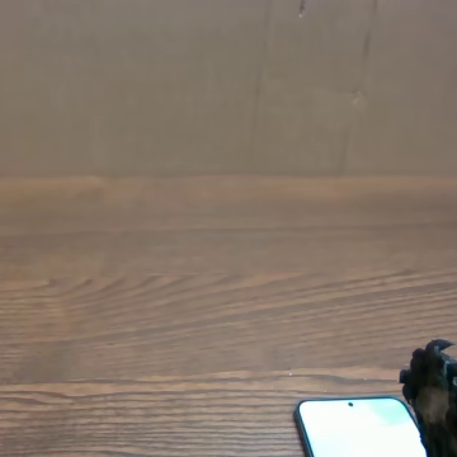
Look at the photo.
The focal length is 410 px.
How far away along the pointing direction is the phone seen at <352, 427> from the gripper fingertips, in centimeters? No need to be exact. 11
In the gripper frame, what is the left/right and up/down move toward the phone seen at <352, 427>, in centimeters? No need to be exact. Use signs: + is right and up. (+11, -16)
